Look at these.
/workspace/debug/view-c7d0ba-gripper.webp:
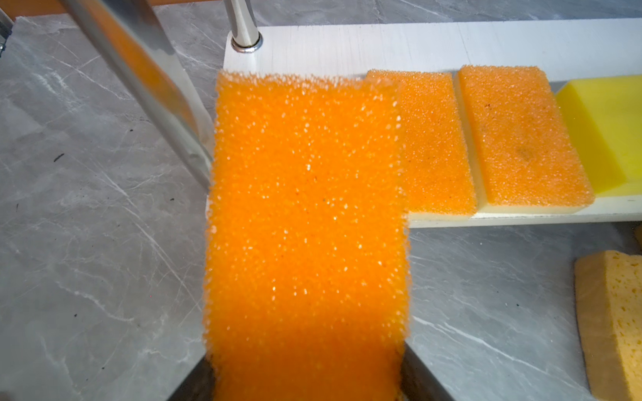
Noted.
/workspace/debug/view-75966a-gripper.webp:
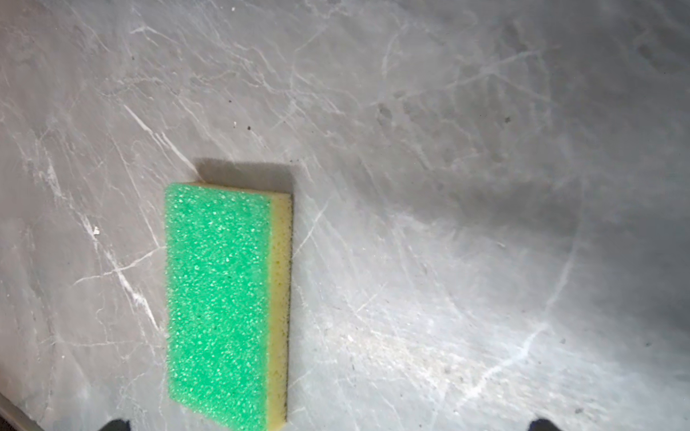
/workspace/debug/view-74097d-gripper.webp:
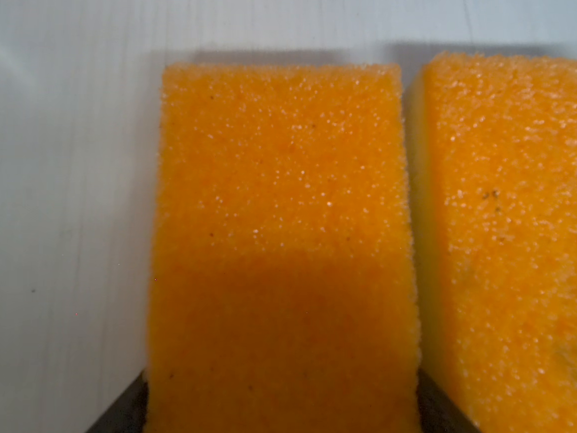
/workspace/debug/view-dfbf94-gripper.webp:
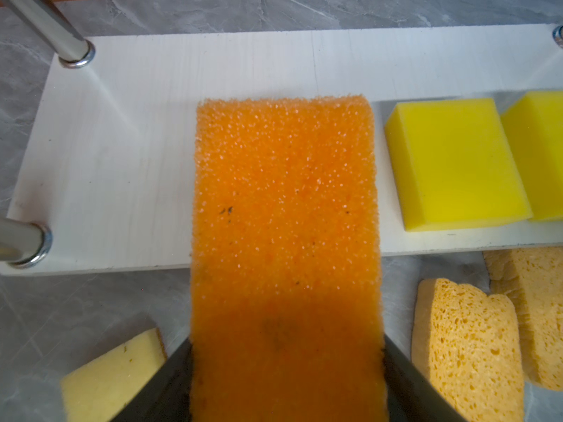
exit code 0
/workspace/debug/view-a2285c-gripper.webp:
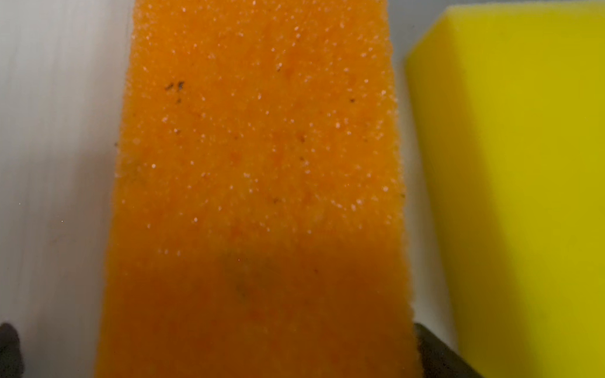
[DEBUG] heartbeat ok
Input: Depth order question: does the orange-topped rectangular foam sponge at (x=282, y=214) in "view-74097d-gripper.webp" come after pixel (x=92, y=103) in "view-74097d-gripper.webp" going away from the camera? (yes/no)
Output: no
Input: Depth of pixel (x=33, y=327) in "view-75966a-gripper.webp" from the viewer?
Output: That's 34.3 centimeters.
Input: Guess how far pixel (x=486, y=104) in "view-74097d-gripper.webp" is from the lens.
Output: About 9.6 centimeters.
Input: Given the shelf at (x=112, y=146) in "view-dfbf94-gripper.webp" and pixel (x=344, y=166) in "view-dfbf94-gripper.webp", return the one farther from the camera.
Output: Looks like the shelf at (x=112, y=146) in "view-dfbf94-gripper.webp".
